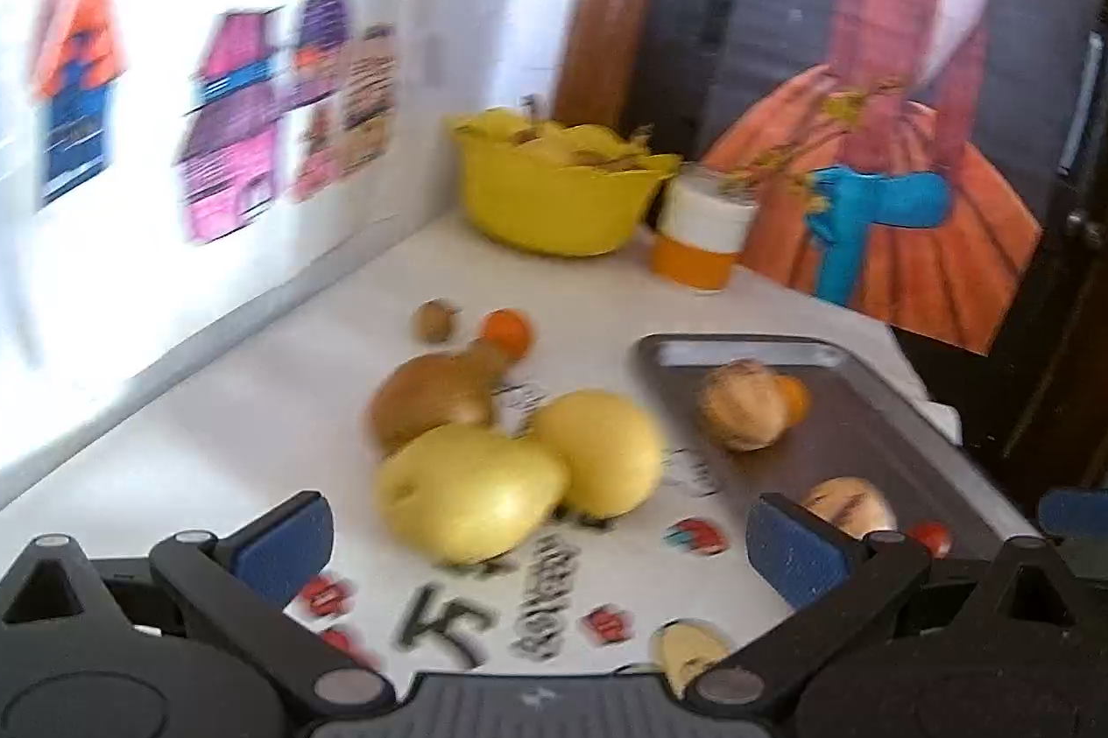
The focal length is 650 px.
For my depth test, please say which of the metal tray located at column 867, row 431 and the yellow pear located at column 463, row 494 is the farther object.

metal tray

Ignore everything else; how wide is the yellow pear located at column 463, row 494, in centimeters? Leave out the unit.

5.5

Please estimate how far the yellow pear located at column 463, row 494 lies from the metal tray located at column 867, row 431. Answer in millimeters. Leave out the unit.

317

